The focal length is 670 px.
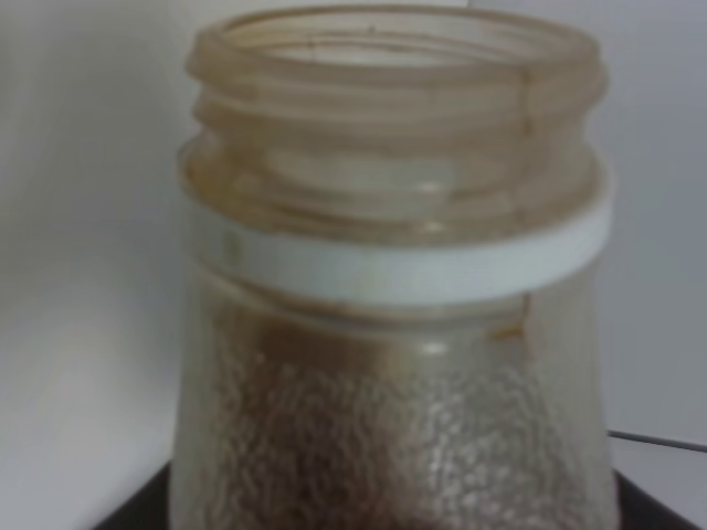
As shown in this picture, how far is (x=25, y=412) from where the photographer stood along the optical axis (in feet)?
0.643

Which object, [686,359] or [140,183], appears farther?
[686,359]

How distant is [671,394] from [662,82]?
0.584 feet

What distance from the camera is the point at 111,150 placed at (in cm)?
21.7

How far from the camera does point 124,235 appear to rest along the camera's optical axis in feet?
0.732

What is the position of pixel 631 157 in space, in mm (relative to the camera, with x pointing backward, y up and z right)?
(-386, 61, 156)

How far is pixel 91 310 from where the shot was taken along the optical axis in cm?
21.3

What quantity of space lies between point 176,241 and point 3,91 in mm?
75

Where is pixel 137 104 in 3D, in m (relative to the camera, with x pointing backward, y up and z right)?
(-0.225, 0.054, -0.073)

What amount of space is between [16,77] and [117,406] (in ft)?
0.348

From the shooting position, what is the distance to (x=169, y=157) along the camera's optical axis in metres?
0.239

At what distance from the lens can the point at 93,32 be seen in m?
0.210

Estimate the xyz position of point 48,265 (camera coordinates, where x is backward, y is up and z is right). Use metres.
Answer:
(-0.200, 0.000, -0.091)

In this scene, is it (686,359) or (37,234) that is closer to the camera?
(37,234)

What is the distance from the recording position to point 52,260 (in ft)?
0.660

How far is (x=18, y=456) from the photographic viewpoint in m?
0.194

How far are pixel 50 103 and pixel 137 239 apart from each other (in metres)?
0.051

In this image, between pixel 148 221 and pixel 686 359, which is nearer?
pixel 148 221

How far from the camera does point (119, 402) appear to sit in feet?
0.737

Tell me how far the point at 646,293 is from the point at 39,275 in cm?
32.4

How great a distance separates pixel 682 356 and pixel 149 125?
1.050 feet
